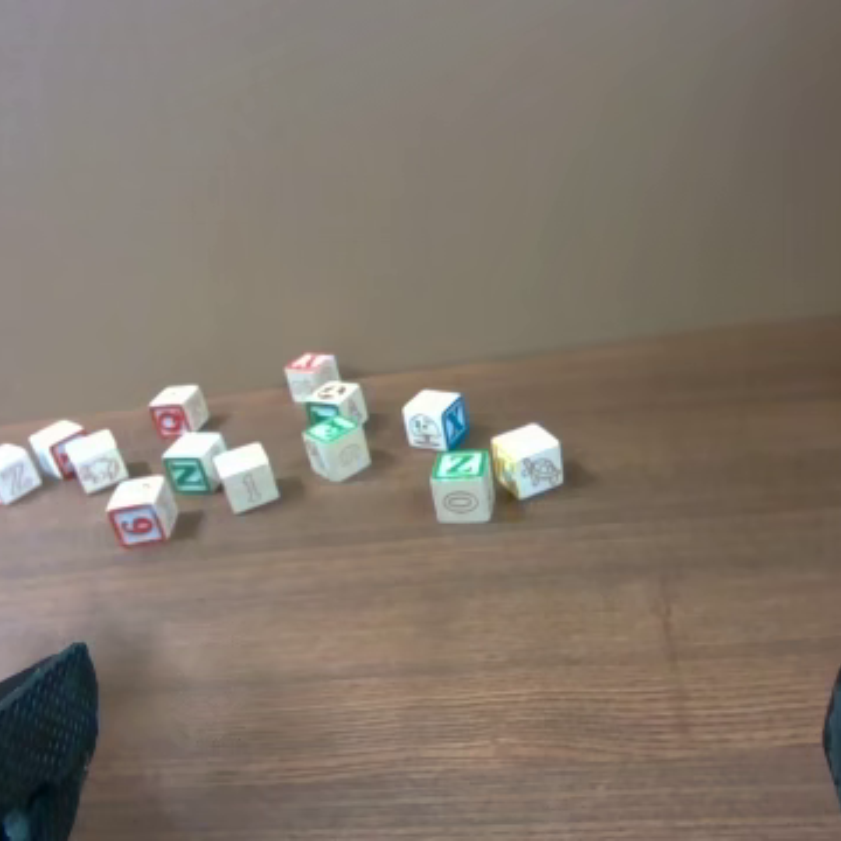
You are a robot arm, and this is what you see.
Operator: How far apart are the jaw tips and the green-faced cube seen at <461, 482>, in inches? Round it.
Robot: roughly 13 in
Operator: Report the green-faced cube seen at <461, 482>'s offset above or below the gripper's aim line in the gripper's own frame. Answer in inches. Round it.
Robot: Go 5 in down.
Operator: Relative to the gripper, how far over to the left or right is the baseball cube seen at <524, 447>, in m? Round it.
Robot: I'd say 0.03 m to the right.
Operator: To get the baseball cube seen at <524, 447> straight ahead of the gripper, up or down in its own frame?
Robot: It's down in the gripper's frame.
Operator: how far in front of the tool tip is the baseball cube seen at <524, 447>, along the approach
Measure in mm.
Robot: 323 mm more.
